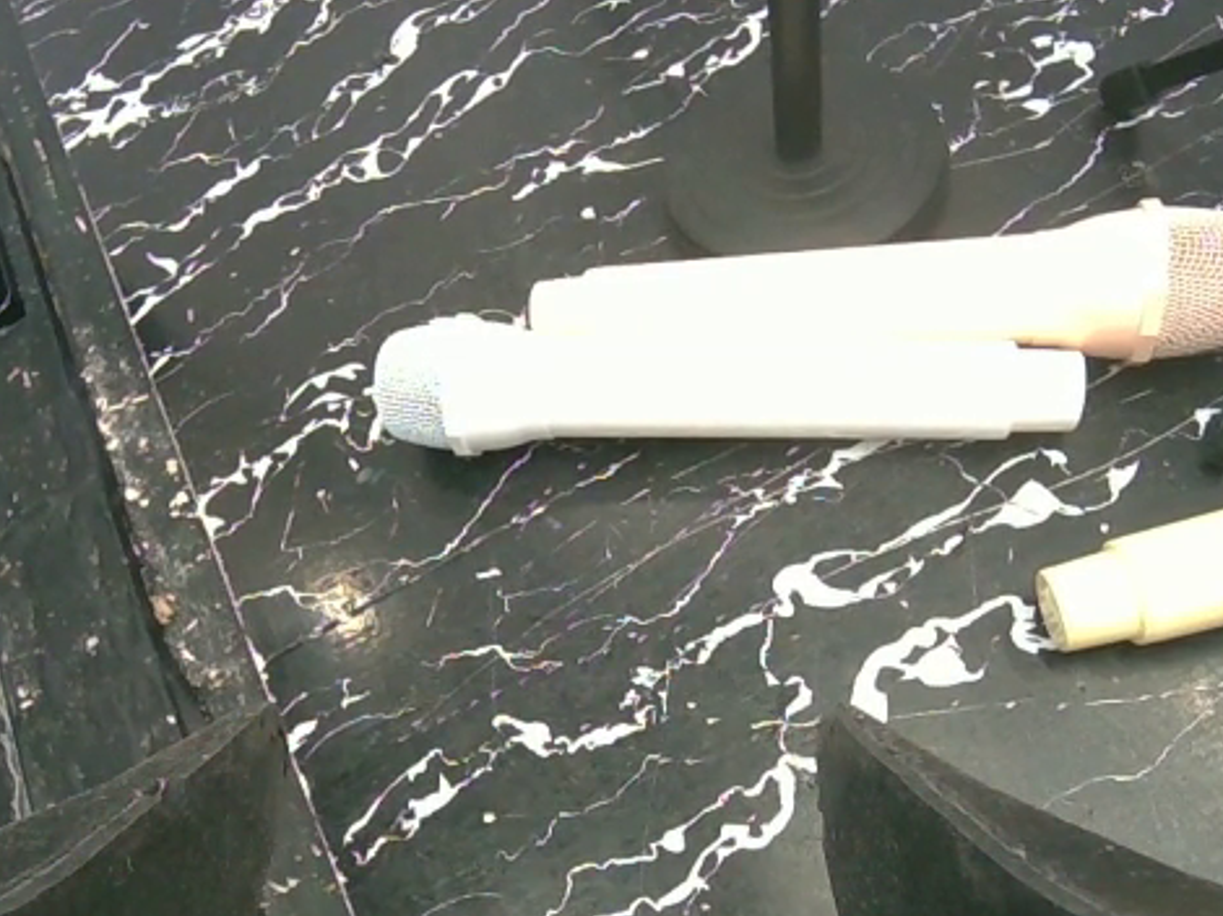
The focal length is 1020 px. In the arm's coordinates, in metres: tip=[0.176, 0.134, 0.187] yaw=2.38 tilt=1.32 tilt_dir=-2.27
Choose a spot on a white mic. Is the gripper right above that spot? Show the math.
White mic: at (737, 391)
Where the gripper would land: (682, 910)
Offset right in the picture ≈ 0.029 m
Offset up in the picture ≈ 0.161 m
Picture right, in the arm's axes = (cos(yaw), sin(yaw)) = (cos(2.38), sin(2.38)) = (-0.724, 0.690)
Picture up, in the arm's axes = (-sin(yaw), cos(yaw)) = (-0.690, -0.724)
Move = offset right × picture right + offset up × picture up = 0.029 × (-0.724, 0.690) + 0.161 × (-0.690, -0.724) = (-0.132, -0.097) m
Target = tip + move = (0.176, 0.134) + (-0.132, -0.097) = (0.044, 0.037) m
Distance to move = √((-0.132)² + (-0.097)²) = 0.164 m
Lined up (within 0.02 m)? 0.164 ≥ 0.02, so no
